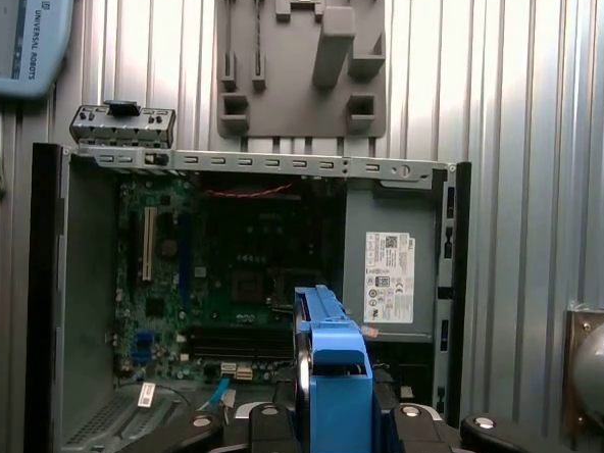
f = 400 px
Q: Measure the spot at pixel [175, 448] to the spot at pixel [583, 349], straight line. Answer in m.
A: 0.565 metres
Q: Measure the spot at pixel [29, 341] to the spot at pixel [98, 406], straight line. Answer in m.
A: 0.155 metres
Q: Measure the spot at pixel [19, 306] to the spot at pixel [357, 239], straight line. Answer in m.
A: 0.432 metres
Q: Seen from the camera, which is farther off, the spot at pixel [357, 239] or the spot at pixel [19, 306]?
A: the spot at pixel [19, 306]
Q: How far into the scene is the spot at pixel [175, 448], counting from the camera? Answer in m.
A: 0.092 metres
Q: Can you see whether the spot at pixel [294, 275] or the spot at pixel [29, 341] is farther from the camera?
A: the spot at pixel [294, 275]
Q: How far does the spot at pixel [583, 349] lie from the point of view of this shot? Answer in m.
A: 0.496 metres
